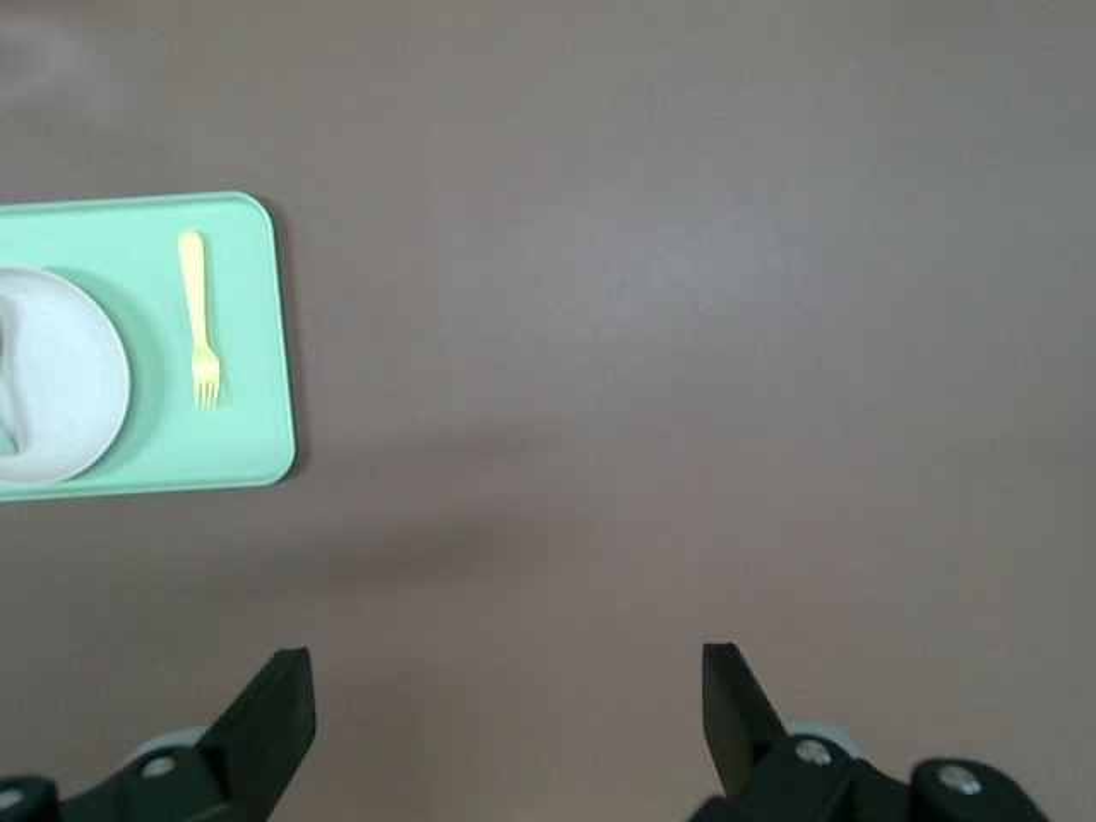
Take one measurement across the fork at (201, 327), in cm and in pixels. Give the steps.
Physical size: about 16.0 cm
Opposite edges: (190, 231), (210, 407)
Apparent size = sqrt((210 - 190)^2 + (407 - 231)^2) = 177 px
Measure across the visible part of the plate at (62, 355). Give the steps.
Physical size: about 18.5 cm
Opposite edges: (65, 279), (65, 480)
Apparent size = 480 - 279 = 201 px
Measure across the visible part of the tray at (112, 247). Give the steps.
Physical size: about 26.7 cm
Opposite edges: (130, 200), (148, 490)
Apparent size = sqrt((148 - 130)^2 + (490 - 200)^2) = 291 px
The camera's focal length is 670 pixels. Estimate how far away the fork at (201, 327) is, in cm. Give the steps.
Distance = focal length * physical size / apparent size = 670 * 16.0 / 177 = 60.6 cm
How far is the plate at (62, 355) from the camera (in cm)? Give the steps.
Distance = focal length * physical size / apparent size = 670 * 18.5 / 201 = 61.7 cm
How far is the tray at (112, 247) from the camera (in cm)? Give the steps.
Distance = focal length * physical size / apparent size = 670 * 26.7 / 291 = 61.5 cm
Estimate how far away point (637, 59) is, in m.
0.576
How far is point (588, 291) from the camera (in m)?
0.599
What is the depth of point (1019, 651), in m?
0.634
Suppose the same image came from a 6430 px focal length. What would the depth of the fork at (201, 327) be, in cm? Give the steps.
Distance = focal length * physical size / apparent size = 6430 * 16.0 / 177 = 581.2 cm
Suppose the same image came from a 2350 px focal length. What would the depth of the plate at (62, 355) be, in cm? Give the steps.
Distance = focal length * physical size / apparent size = 2350 * 18.5 / 201 = 216.3 cm
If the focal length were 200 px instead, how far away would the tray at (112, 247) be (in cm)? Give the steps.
Distance = focal length * physical size / apparent size = 200 * 26.7 / 291 = 18.4 cm
